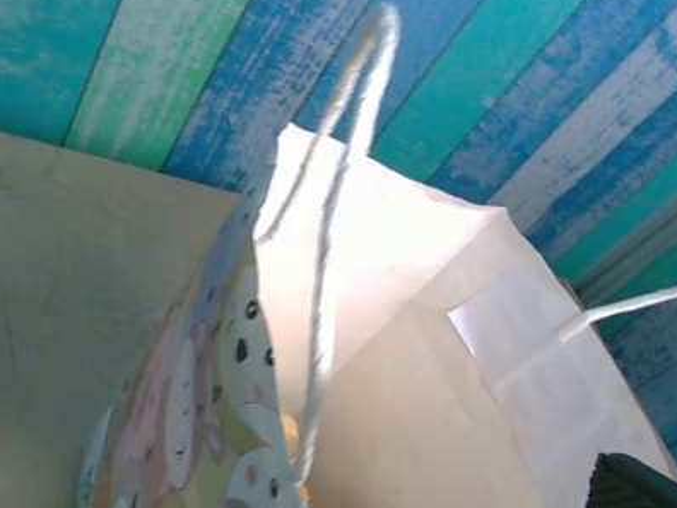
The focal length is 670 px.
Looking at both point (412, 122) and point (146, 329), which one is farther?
point (412, 122)

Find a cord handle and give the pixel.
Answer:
(330, 204)

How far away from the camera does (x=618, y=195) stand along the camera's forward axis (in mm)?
874

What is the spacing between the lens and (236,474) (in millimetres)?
171

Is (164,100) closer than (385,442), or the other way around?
(385,442)

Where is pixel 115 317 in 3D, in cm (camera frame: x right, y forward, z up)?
(-16.5, 47.9, -4.7)

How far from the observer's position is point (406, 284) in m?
0.318

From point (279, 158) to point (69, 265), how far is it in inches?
12.29

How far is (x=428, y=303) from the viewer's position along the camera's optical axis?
323 mm

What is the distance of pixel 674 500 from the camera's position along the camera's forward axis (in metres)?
0.080

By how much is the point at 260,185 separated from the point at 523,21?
49.1 cm

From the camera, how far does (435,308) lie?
0.322 m

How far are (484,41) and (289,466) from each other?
22.15 inches

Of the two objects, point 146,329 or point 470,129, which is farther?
point 470,129

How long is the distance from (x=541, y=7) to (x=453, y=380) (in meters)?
0.440

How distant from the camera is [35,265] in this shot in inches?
18.40

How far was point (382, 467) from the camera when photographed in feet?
1.086

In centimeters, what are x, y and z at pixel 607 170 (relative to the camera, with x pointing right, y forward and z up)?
(31.9, 82.9, 10.0)
